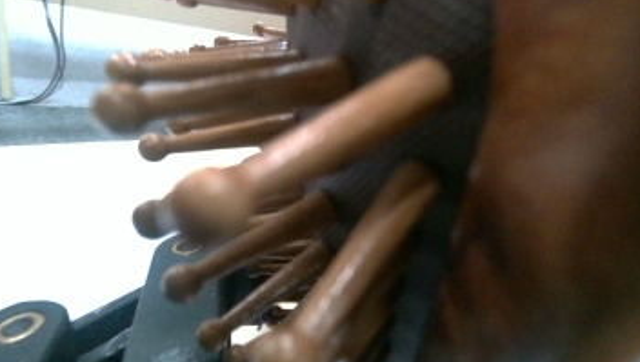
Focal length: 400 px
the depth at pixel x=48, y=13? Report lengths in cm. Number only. 111.7
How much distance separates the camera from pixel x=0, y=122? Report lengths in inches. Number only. 43.8
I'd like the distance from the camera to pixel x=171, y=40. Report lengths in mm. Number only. 1349
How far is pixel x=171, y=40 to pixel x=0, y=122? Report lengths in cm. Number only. 56.7
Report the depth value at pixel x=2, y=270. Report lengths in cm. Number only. 19.5
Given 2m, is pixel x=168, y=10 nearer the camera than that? yes
